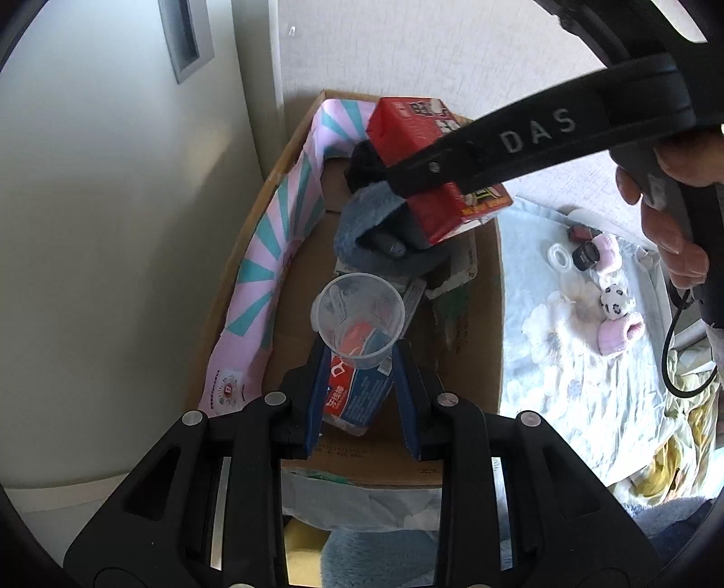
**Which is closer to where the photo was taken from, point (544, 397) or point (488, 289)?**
Point (488, 289)

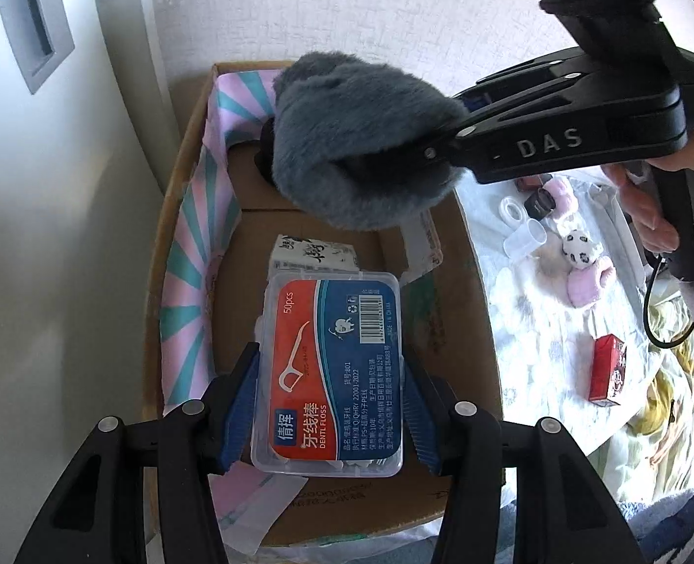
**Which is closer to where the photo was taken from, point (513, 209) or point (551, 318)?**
Point (551, 318)

